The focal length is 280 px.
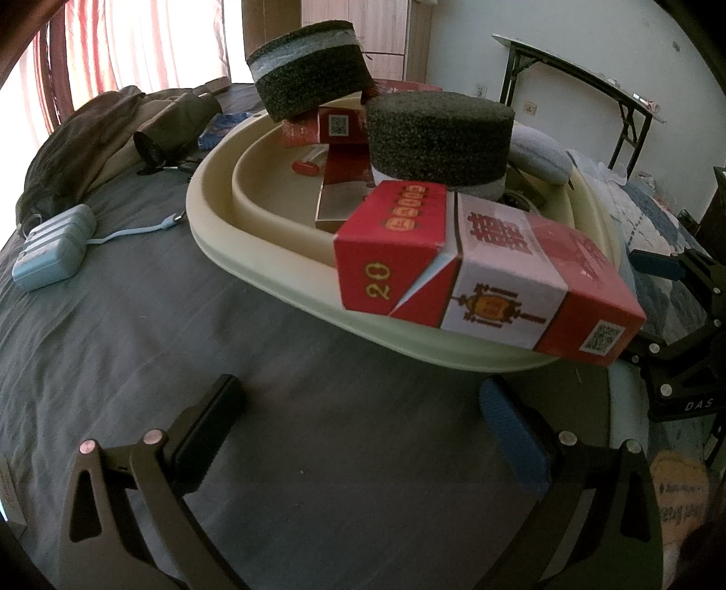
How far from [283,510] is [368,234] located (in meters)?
0.10

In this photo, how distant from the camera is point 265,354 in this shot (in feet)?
0.37

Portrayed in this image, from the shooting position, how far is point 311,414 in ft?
0.33

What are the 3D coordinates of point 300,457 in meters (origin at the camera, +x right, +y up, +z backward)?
(-0.022, -0.058, -0.090)

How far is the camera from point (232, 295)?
0.426 ft

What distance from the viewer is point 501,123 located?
78 mm

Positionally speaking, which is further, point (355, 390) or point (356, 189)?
point (356, 189)

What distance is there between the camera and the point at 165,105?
0.23m

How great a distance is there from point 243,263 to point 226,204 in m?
0.07

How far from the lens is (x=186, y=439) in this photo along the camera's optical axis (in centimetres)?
6.4

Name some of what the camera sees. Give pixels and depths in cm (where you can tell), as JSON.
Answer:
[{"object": "pale blue power bank", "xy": [52, 252]}, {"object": "red box", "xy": [481, 268]}, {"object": "basin", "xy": [272, 268], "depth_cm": 9.1}]

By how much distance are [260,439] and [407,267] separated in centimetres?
8.4

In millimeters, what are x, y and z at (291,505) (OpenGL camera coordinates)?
(-24, -75, -79)

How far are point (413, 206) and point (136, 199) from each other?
25.6 cm

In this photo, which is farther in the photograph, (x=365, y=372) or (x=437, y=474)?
(x=365, y=372)

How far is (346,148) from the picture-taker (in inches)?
6.32

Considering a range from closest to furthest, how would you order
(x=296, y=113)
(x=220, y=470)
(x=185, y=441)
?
1. (x=185, y=441)
2. (x=220, y=470)
3. (x=296, y=113)

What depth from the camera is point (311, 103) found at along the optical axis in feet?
0.39
